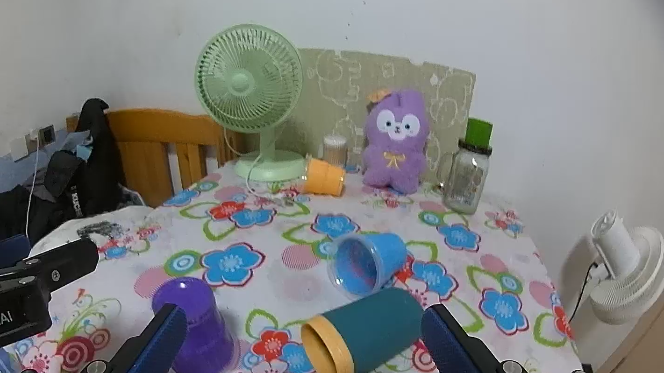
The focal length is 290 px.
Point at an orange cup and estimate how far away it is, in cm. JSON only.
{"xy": [324, 178], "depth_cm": 52.0}
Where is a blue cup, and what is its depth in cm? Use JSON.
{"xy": [384, 254], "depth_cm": 30.5}
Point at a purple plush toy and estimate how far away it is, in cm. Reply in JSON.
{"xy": [397, 125], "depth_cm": 53.9}
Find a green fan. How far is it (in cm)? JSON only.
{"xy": [249, 73], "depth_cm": 45.1}
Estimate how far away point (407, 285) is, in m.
0.342
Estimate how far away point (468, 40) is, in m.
0.453
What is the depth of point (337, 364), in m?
0.200
